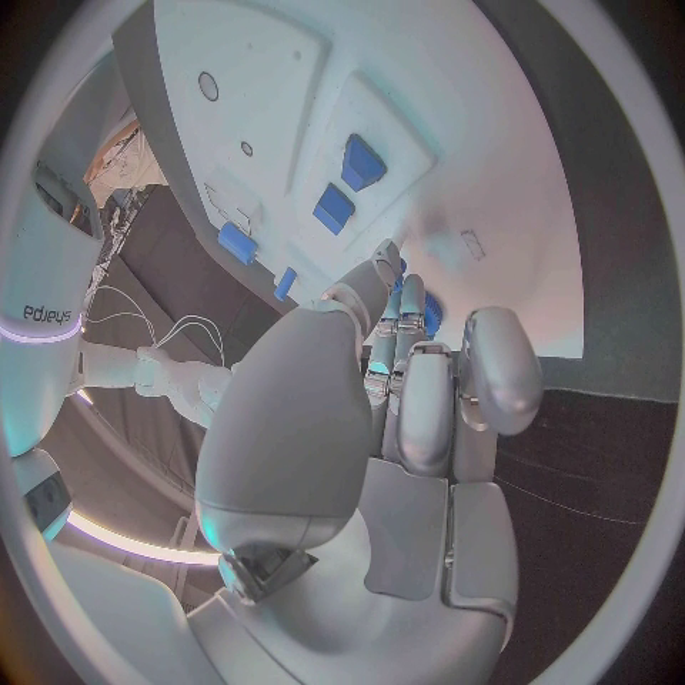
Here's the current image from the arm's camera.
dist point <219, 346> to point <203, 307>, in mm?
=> About 247 mm apart.
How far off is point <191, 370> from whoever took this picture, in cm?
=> 36.2 cm or so.
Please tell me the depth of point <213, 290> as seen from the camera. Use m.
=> I'd say 1.151 m.
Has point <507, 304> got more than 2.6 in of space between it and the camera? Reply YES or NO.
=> YES
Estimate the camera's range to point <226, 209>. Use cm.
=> I'd say 19.8 cm.
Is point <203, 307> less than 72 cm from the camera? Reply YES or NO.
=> NO
